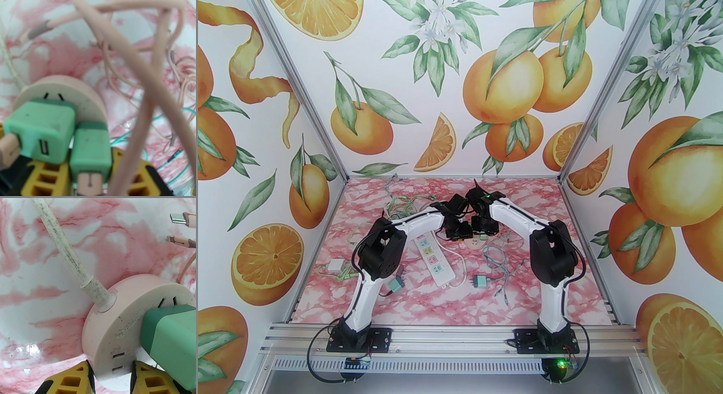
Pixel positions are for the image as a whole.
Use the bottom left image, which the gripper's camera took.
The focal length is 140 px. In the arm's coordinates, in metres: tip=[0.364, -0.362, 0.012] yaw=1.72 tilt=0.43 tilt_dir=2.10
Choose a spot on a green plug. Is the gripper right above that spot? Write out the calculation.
Green plug: pixel (187, 341)
Going straight down, the gripper lands at: (104, 362)
Gap right in the image ≈ 0.019 m
Gap up in the image ≈ 0.042 m
Image right, in the arm's axes = (cos(yaw), sin(yaw)) = (cos(1.72), sin(1.72)) = (-0.149, 0.989)
Image up, in the arm's axes = (-sin(yaw), cos(yaw)) = (-0.989, -0.149)
Move = gap right · image right + gap up · image up = 0.019 · (-0.149, 0.989) + 0.042 · (-0.989, -0.149) = (-0.044, 0.013) m
Target = tip + move = (0.364, -0.362) + (-0.044, 0.013) = (0.320, -0.349) m
Length of the move = √((-0.044)² + 0.013²) = 0.046 m
Lined up (within 0.02 m)? 0.046 ≥ 0.02, so no
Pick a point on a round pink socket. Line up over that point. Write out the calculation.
Round pink socket: pixel (115, 322)
Going straight down, the gripper lands at: (104, 362)
Gap right in the image ≈ 0.002 m
Gap up in the image ≈ 0.040 m
Image right, in the arm's axes = (cos(yaw), sin(yaw)) = (cos(1.72), sin(1.72)) = (-0.149, 0.989)
Image up, in the arm's axes = (-sin(yaw), cos(yaw)) = (-0.989, -0.149)
Move = gap right · image right + gap up · image up = 0.002 · (-0.149, 0.989) + 0.040 · (-0.989, -0.149) = (-0.040, -0.004) m
Target = tip + move = (0.364, -0.362) + (-0.040, -0.004) = (0.324, -0.366) m
Length of the move = √((-0.040)² + (-0.004)²) = 0.040 m
Lined up to begin with (within 0.02 m)? 0.040 ≥ 0.02, so no
